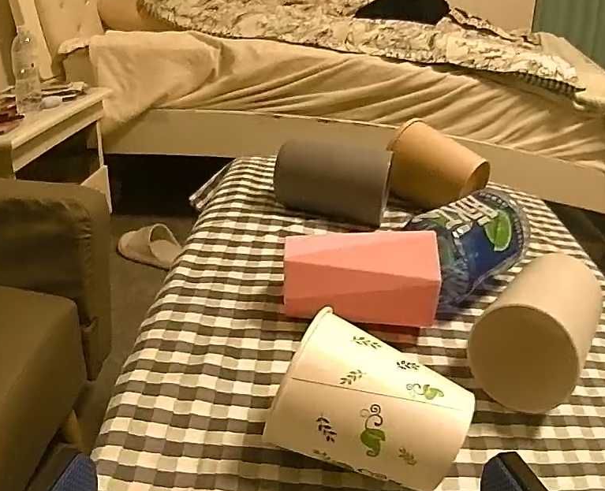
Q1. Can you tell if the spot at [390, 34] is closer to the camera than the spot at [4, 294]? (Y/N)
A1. N

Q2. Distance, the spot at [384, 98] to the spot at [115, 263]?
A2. 0.86 m

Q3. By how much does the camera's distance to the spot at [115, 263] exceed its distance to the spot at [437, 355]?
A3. 0.98 m

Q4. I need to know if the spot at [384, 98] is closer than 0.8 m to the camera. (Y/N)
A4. N

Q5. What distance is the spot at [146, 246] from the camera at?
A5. 1.30 m

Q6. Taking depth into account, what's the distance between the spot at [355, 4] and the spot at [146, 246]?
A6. 1.21 m

